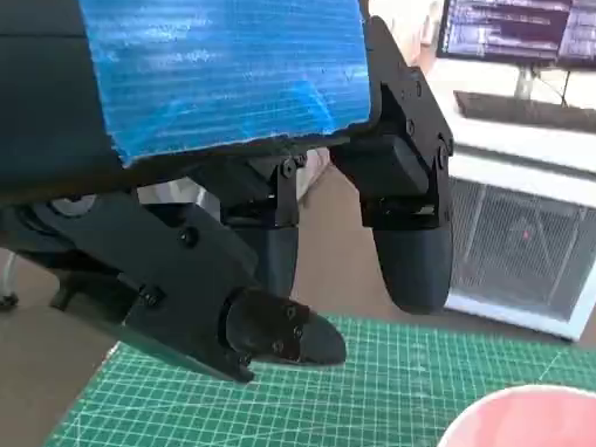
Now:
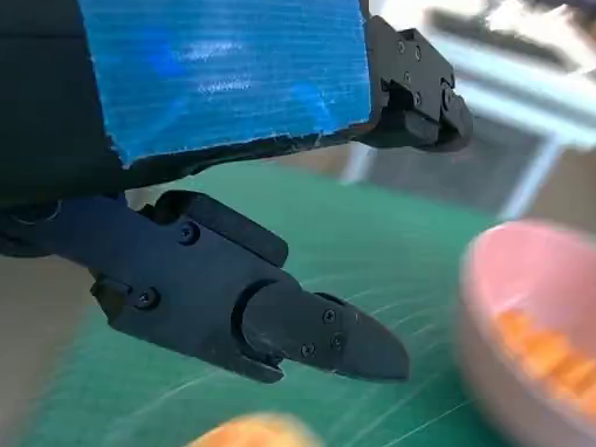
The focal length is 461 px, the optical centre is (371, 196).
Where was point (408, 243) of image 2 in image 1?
[411, 400]
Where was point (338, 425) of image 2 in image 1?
out of view
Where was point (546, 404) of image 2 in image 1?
out of view
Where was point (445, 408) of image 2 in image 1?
out of view
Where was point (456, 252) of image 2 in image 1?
hidden
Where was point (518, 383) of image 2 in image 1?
out of view
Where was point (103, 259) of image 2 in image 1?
on the gripper
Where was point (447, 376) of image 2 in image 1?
out of view
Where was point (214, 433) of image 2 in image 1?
out of view
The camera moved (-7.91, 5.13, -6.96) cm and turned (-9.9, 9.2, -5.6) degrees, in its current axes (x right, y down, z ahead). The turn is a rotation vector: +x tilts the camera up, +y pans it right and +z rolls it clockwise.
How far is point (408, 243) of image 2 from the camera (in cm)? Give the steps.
Match in image 1: (411, 400)
Lens distortion: small
Corrected for the turn = (411, 400) rotated by (9.9, -9.2, 5.6) degrees = (321, 310)
Shift in x = 321 − 408 = -87 px
Pixels from centre = 321 − 371 = -50 px
Depth = (focal length × move right − pixels from centre × move ahead) / shift = (461 × (-7.91) − (-50) × (-6.96)) / (-87) = (-3646.51 − 348) / (-87) = -3994.51 / (-87) = 45.9 cm
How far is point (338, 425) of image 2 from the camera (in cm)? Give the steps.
Match in image 1: out of view, so can't triangulate
Depth ≈ 28.9 cm
